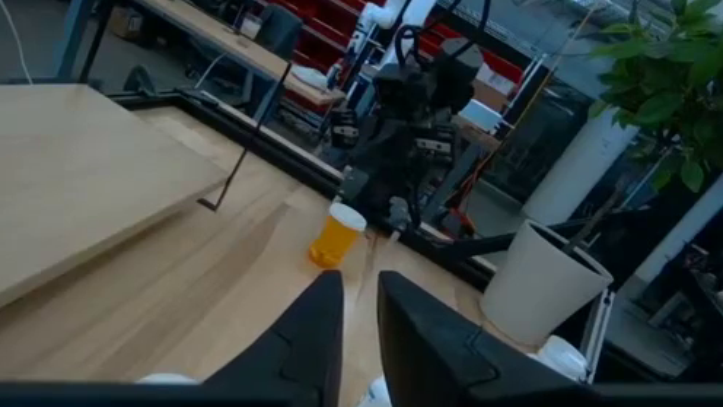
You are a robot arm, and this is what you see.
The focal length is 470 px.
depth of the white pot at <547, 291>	64 centimetres
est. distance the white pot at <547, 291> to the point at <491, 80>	271 centimetres
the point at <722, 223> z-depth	503 centimetres
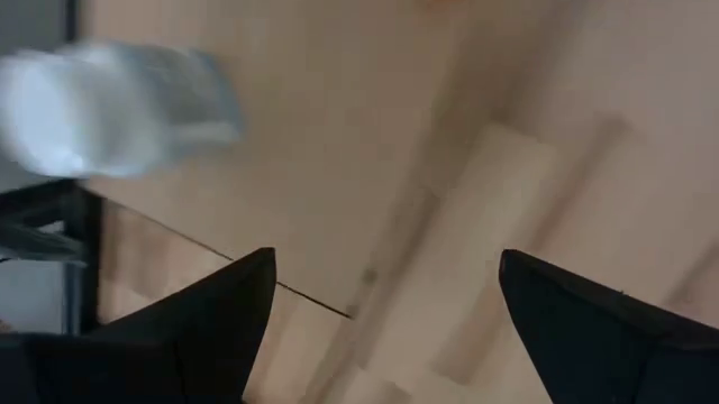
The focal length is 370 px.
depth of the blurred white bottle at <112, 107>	14 centimetres
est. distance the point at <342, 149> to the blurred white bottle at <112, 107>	10 centimetres
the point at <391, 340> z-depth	27 centimetres
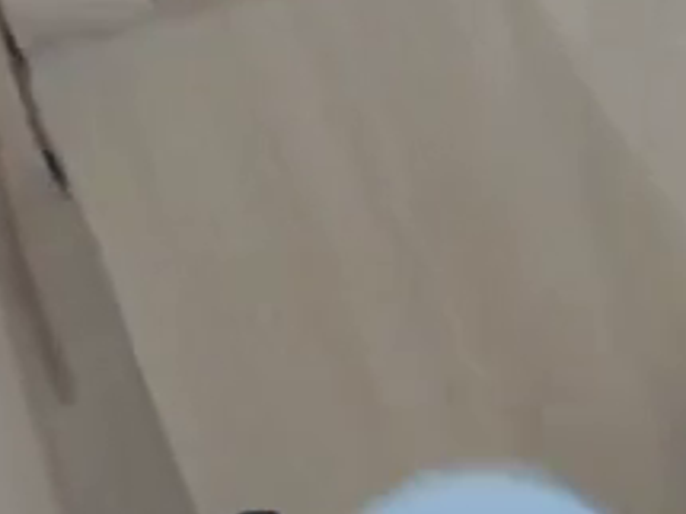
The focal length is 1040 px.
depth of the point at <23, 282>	28 centimetres
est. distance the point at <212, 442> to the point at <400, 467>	4 centimetres
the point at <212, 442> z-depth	21 centimetres
